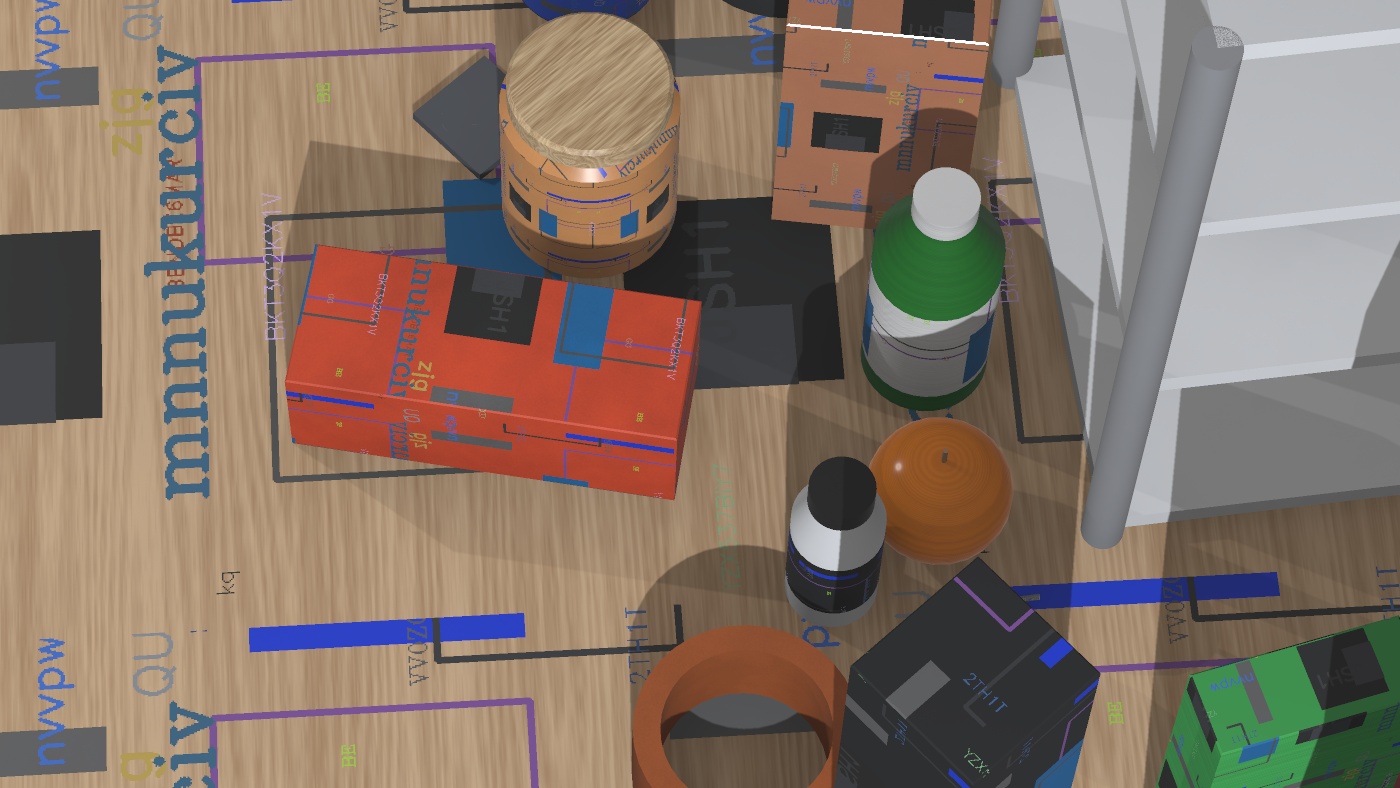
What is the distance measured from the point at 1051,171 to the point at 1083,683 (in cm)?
40.5

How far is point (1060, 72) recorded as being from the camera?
7.160 ft

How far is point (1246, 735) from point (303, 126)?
1.957 ft

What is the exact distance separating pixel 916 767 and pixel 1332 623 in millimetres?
307

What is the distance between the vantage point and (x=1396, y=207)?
1841 millimetres

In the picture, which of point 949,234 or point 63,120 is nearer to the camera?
point 949,234

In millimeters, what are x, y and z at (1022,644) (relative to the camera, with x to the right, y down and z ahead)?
(130, 101, 1826)

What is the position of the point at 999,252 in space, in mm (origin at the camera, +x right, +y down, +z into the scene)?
(134, -63, 2023)

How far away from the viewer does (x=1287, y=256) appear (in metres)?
1.981

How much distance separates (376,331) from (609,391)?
11.0 centimetres

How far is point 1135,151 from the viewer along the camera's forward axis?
6.573 feet

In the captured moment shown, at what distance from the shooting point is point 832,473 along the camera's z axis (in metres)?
1.979

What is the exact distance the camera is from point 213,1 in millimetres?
2202

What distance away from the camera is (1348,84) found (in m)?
1.861

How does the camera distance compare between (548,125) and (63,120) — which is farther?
(63,120)

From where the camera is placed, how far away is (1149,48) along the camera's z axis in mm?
1867
